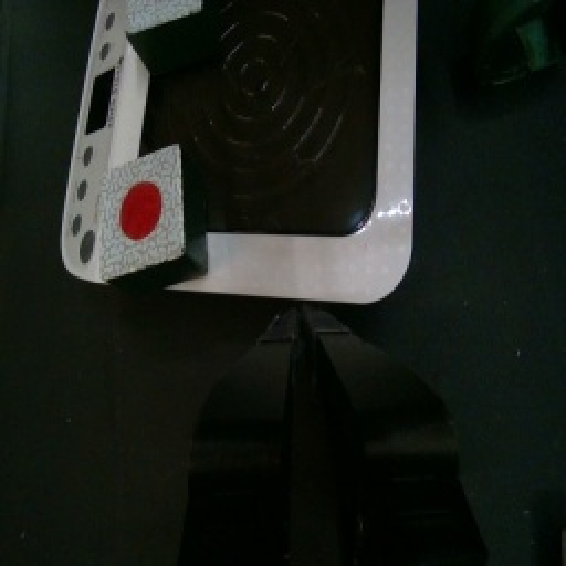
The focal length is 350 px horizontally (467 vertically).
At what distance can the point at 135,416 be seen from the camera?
7.33 inches

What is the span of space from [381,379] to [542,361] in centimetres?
10.8

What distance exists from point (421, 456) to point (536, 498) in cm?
11.0

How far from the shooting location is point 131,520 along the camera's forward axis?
0.18 m

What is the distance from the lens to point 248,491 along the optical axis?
7.1 cm

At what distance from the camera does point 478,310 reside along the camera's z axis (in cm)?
15.9

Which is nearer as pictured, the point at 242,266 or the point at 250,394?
the point at 250,394

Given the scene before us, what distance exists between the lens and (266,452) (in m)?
0.07

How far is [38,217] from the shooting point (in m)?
0.23

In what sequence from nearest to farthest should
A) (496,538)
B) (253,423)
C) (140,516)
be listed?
1. (253,423)
2. (496,538)
3. (140,516)

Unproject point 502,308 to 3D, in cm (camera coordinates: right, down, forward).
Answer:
(9.9, 0.9, 15.7)

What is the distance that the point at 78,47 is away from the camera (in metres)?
0.25

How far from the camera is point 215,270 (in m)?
0.16

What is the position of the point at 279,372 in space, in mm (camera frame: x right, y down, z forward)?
(-1, 18, 94)

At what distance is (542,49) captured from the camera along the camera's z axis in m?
0.16

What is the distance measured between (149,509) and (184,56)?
0.585 feet

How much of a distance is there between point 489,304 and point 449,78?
0.09 meters

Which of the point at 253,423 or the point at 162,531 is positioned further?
the point at 162,531

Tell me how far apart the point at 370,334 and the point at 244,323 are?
0.211 feet

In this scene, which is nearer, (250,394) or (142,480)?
(250,394)

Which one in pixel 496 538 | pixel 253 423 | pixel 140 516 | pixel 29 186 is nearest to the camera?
pixel 253 423

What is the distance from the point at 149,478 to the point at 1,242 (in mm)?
163

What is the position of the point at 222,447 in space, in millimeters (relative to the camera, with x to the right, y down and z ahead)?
(-13, 26, 72)
